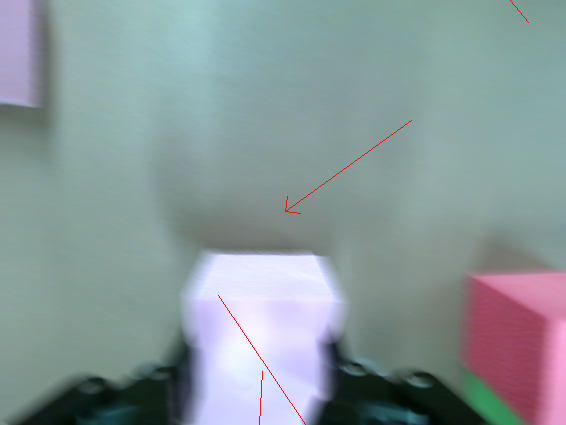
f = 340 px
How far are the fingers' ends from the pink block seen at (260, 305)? The pink block seen at (260, 305) lies roughly 4.3 centimetres from the fingertips.
